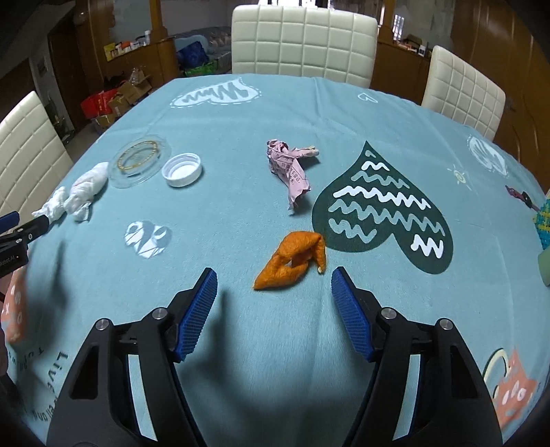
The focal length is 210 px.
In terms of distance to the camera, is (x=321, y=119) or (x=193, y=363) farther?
(x=321, y=119)

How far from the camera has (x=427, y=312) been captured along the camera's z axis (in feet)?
0.387

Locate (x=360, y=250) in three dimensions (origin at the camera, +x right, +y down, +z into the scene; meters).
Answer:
(0.065, 0.022, 0.151)

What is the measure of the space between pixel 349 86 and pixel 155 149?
1.335 feet

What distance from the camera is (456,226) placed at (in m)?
0.165

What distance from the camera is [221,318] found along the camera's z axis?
0.394 feet

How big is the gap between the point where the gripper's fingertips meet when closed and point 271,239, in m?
0.035

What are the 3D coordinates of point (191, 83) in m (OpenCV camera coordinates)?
(-0.189, -0.312, 0.382)

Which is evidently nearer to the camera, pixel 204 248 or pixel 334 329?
pixel 334 329

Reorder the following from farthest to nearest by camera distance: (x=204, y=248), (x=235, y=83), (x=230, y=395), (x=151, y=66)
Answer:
(x=151, y=66) > (x=235, y=83) > (x=204, y=248) > (x=230, y=395)

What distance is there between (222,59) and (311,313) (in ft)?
11.303

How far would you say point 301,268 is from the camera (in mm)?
132

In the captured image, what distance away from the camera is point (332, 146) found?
0.226m

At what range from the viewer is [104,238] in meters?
0.150

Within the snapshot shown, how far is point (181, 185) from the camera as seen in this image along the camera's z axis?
184 mm

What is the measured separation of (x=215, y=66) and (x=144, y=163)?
2.707m

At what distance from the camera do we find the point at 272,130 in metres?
0.243

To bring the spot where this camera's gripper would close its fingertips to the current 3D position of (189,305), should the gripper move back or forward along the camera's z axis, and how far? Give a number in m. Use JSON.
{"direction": "back", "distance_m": 0.049}

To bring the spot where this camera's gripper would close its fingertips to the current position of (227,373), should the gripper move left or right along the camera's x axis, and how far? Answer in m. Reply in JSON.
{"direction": "left", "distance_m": 0.029}

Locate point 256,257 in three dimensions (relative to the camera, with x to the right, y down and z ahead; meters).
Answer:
(-0.013, 0.025, 0.147)

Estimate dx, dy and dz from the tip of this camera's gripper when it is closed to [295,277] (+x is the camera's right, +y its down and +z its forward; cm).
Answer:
(1.2, -0.1, 0.1)

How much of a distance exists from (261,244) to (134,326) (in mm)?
103

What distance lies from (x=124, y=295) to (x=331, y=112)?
0.334 meters

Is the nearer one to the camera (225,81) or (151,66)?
(225,81)

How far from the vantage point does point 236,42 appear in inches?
16.39

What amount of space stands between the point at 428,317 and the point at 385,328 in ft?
0.302

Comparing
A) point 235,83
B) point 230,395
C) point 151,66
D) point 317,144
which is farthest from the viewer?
point 151,66
